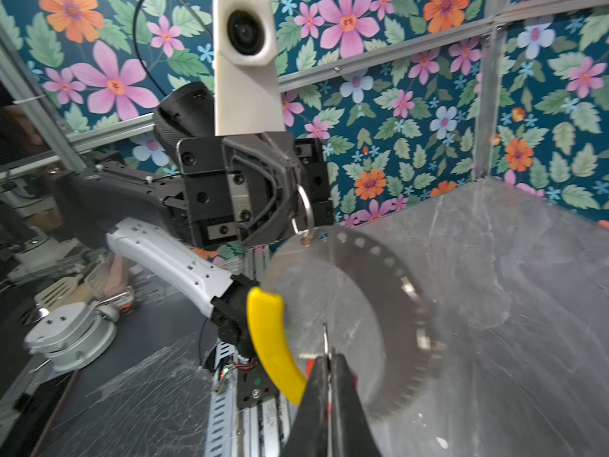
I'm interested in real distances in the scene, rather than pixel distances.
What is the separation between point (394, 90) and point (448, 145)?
0.26m

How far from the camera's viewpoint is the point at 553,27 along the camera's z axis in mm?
489

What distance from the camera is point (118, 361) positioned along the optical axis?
23.18 inches

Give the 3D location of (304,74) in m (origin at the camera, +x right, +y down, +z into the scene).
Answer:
(0.004, -0.329, 0.577)

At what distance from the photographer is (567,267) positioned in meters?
0.44

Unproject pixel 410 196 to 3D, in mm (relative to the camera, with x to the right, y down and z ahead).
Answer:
(353, -101, 815)

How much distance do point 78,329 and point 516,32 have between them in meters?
1.18

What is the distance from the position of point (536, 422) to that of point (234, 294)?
0.44 m

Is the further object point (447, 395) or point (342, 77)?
point (342, 77)

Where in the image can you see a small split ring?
(304,210)

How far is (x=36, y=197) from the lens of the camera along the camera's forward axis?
698mm

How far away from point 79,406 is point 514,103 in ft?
3.82

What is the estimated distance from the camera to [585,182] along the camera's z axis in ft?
1.70

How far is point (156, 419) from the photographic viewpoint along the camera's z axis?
461 mm

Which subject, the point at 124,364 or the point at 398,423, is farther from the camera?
the point at 124,364

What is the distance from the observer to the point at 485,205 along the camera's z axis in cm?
64.5

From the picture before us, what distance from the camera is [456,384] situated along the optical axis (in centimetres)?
36.2

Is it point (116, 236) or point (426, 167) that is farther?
point (426, 167)
